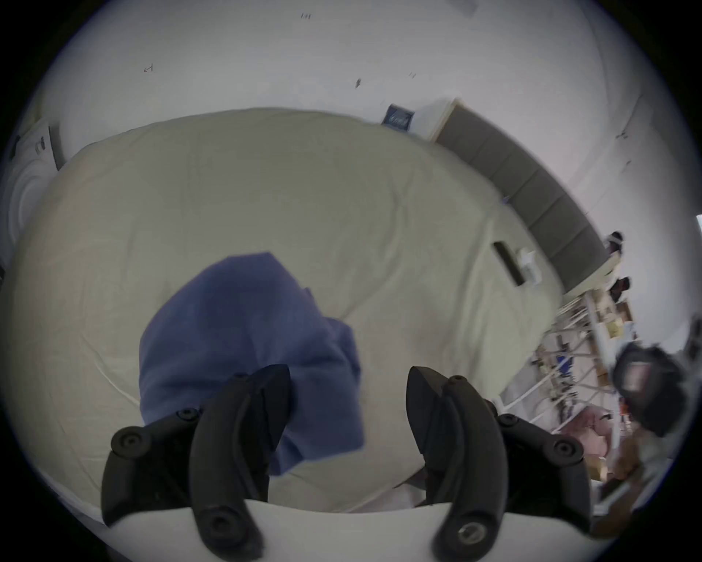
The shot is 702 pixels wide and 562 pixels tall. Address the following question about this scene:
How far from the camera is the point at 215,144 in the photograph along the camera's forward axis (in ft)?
1.20

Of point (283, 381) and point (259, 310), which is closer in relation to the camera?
point (283, 381)

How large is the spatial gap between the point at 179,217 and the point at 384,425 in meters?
0.40

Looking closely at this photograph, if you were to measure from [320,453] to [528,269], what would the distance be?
77.9 cm

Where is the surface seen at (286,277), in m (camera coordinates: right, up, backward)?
(-0.045, 0.003, -0.139)

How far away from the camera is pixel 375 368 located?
22.8 centimetres

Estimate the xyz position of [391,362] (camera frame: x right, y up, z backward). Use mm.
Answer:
(48, -98, -238)

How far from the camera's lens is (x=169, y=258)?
20.3 centimetres

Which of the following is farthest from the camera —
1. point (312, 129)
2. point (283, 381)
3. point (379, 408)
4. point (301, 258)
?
point (312, 129)

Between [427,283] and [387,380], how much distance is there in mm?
179

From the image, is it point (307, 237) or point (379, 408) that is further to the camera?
point (307, 237)

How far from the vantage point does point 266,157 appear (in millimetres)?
382

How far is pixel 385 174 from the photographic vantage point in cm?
49.3

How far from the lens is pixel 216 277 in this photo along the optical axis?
135 mm

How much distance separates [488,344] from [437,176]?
579mm

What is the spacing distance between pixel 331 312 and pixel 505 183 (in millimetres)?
1020

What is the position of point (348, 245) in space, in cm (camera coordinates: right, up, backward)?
(-0.5, 5.6, -31.4)

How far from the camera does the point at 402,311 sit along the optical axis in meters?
0.28

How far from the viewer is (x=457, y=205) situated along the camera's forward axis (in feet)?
1.81

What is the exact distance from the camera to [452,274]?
36.9cm

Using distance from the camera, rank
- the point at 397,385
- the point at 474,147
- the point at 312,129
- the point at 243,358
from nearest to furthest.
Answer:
the point at 243,358, the point at 397,385, the point at 312,129, the point at 474,147

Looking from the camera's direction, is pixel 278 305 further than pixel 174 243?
No
